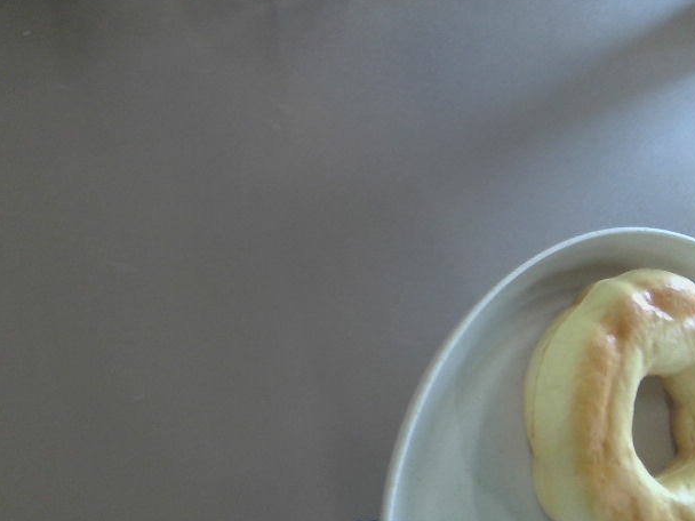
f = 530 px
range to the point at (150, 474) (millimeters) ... 203
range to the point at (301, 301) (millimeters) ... 233
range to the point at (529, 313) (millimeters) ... 185
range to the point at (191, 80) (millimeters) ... 225
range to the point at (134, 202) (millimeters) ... 212
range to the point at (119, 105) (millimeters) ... 213
